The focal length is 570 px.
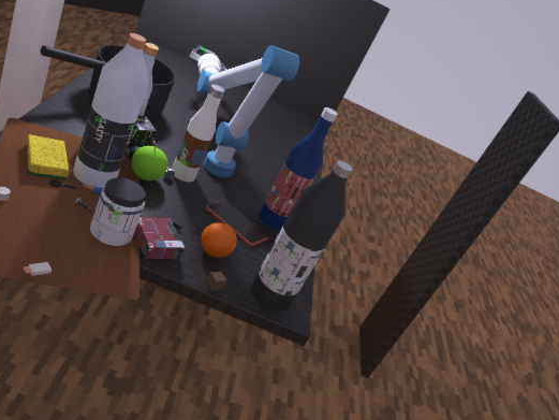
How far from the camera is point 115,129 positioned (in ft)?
3.578

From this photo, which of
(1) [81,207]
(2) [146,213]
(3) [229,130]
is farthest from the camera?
(3) [229,130]

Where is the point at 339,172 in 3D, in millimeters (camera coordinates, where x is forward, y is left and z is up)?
(966, -102, 64)

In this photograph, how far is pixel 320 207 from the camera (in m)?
0.973

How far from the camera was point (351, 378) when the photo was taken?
2356 millimetres

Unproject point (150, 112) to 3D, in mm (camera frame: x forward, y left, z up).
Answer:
(1460, 330, 250)

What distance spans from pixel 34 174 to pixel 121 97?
9.19 inches

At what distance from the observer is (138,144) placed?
1.284 metres

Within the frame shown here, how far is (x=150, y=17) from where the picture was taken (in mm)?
1937

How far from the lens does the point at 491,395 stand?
2681 millimetres

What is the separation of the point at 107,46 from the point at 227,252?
709 mm

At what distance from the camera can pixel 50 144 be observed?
116.4cm

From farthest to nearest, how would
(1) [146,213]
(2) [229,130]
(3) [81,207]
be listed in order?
1. (2) [229,130]
2. (1) [146,213]
3. (3) [81,207]

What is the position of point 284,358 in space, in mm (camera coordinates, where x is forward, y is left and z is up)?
(2284, -22, -600)

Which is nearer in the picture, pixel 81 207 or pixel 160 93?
pixel 81 207

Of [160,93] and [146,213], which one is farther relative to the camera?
[160,93]

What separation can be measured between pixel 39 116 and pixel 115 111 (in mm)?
317

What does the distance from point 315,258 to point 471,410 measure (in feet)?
6.139

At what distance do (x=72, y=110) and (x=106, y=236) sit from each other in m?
0.494

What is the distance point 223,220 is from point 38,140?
414mm

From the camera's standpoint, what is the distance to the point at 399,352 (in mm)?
2643

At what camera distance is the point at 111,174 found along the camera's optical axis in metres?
1.155
